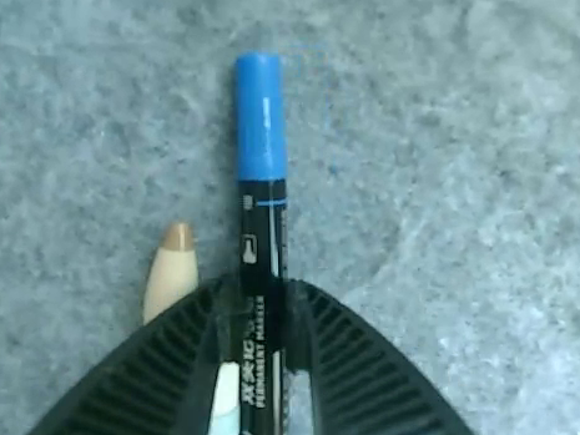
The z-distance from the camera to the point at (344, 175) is 12.2 centimetres.
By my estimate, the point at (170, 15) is 11.4 centimetres from the camera.
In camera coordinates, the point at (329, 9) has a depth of 11.5 centimetres.
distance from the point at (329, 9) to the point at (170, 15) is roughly 3.3 centimetres
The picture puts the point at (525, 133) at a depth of 12.3 centimetres.
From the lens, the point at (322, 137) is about 12.1 centimetres away.
